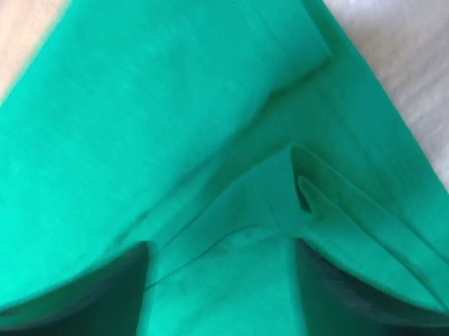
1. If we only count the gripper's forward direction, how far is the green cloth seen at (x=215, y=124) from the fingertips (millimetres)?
50 mm.
